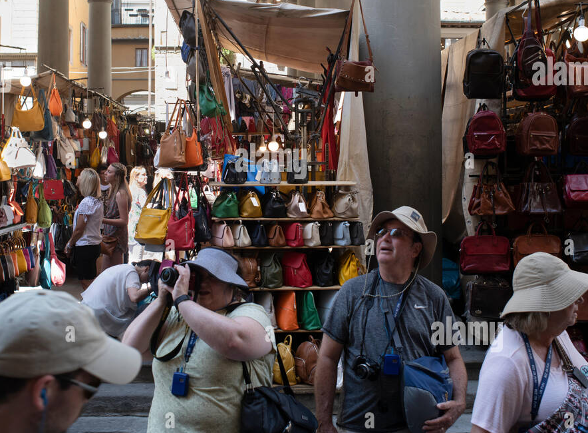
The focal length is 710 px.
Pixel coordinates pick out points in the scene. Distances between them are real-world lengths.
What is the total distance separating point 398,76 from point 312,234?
1894 mm

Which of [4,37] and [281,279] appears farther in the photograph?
[4,37]

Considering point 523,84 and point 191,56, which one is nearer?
point 523,84

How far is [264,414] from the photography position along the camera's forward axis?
3.17 metres

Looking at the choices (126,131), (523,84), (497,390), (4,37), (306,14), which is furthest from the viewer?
(4,37)

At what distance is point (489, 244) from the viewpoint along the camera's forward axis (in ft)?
22.9

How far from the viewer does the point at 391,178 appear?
7.59m

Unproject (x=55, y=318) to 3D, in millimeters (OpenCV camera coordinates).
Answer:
(-596, 253, 1774)

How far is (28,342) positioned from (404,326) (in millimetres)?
2284

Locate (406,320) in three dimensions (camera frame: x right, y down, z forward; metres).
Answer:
(0.57, 0.53, 3.67)

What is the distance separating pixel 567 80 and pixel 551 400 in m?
4.68

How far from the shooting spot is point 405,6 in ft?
24.3

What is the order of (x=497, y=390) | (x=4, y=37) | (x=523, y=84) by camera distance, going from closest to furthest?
1. (x=497, y=390)
2. (x=523, y=84)
3. (x=4, y=37)

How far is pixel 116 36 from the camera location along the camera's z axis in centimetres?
4701

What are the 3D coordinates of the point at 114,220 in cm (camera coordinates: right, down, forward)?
(-244, 5, 961)

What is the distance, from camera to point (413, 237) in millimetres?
3894

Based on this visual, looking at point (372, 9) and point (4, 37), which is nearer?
point (372, 9)

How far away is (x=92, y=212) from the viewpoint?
971cm

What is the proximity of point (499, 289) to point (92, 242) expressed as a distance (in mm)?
5562

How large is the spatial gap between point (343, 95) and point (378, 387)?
4529 millimetres

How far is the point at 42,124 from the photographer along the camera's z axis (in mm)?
11338

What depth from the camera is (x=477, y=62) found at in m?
7.00

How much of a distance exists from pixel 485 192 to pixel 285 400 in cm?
436
